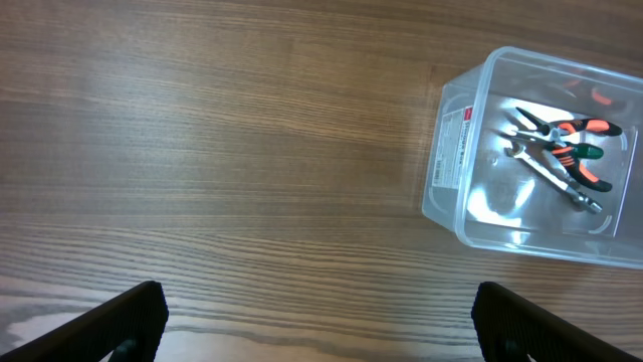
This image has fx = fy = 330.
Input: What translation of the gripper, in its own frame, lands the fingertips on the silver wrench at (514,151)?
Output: right by 9.5 inches, then down by 2.8 inches, then forward by 12.3 inches
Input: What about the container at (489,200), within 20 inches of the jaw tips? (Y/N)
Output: Y
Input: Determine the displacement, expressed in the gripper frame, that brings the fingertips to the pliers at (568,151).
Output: right by 12.0 inches, then down by 2.7 inches, then forward by 12.1 inches
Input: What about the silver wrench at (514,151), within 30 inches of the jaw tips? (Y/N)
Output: Y
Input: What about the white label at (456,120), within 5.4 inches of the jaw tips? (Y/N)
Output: N
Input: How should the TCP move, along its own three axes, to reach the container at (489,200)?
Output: right by 8.3 inches, then down by 5.0 inches, then forward by 11.3 inches
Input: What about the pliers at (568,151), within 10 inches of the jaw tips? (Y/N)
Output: N
